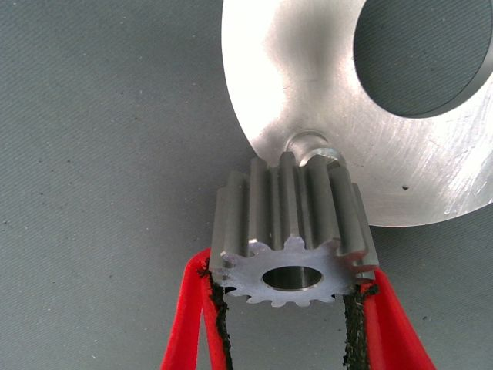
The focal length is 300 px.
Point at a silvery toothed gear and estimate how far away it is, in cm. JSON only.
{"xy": [291, 239], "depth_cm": 6.6}
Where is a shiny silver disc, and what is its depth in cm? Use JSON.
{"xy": [420, 169], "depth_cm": 11.2}
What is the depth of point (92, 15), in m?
0.098
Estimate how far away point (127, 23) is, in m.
0.099
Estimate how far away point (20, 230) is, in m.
0.126
